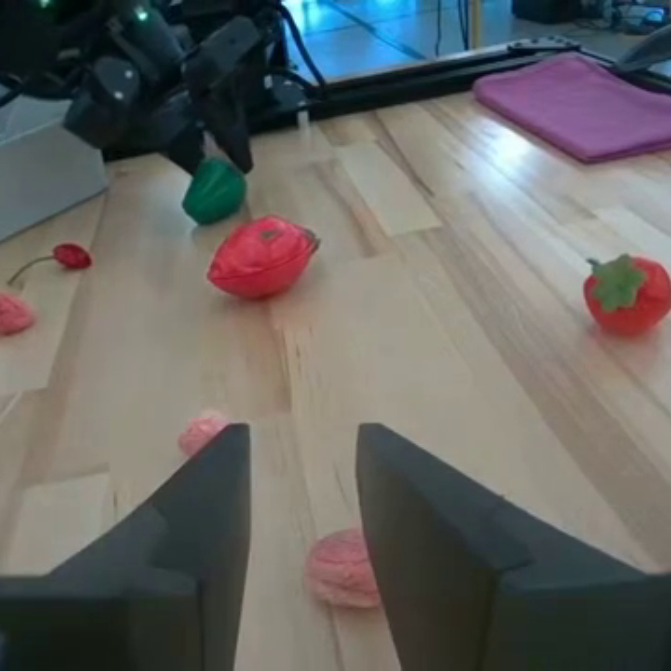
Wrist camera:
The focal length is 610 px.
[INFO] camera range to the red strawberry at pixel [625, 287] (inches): 11.4
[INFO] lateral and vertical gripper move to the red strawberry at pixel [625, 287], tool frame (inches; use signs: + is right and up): [6.6, -0.9]
